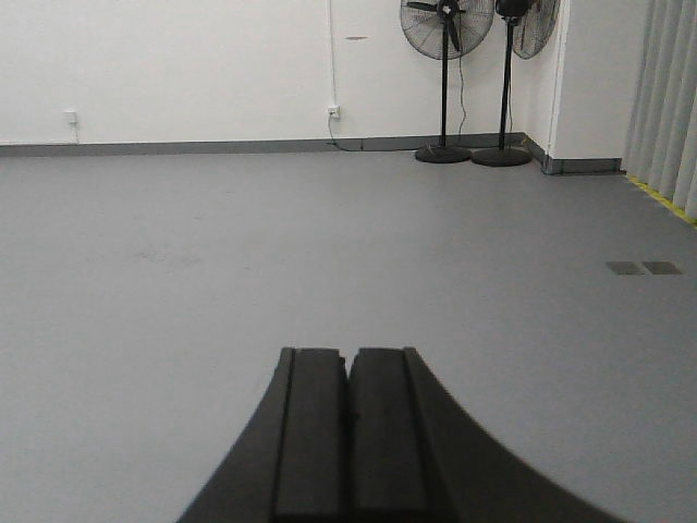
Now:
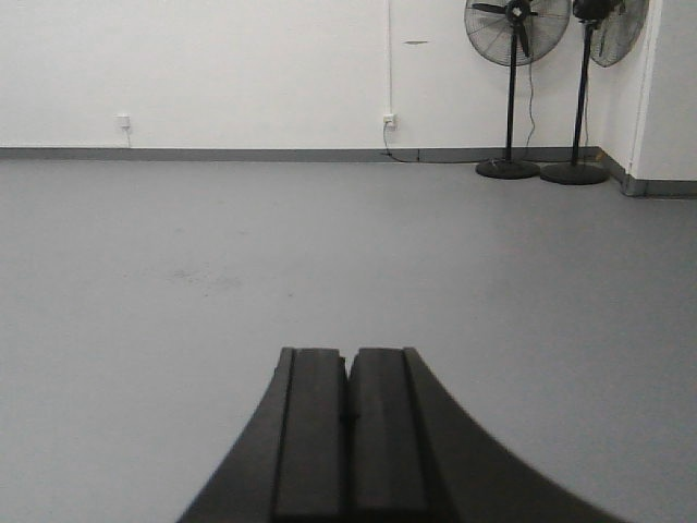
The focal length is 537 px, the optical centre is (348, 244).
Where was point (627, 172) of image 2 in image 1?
[546, 153]
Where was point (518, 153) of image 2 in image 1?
[452, 140]
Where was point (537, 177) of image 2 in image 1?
[469, 160]
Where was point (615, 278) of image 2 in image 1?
[533, 242]
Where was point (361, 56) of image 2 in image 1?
[304, 51]
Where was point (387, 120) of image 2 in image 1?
[331, 111]
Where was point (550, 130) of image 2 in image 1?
[479, 118]
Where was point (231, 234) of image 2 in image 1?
[188, 219]
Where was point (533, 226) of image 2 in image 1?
[465, 202]
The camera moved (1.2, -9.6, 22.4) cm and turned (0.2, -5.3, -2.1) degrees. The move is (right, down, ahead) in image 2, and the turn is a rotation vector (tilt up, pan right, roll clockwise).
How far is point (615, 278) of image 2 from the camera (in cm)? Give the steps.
In image 1: (533, 242)
Lens distortion: small
Corrected for the turn = (533, 242) rotated by (-0.2, 5.3, 2.1) degrees = (590, 252)
Shift in y = 252 − 278 = -26 px
Pixels from centre = 252 − 244 = 8 px
Depth = (focal length × move down − pixels from centre × move ahead) ÷ shift = (537 × (-9.6) − 8 × 22.4) ÷ (-26) = (-5155.2 − 179.2) ÷ (-26) = -5334.4 ÷ (-26) = 205.2 cm
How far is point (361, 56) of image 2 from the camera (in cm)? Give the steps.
In image 1: (304, 51)
Lens distortion: small
Corrected for the turn = (304, 51) rotated by (-0.2, 5.3, 2.1) degrees = (361, 53)
Shift in y = 53 − 56 = -3 px, too small to triangulate
Estimated depth ≈ 360.9 cm
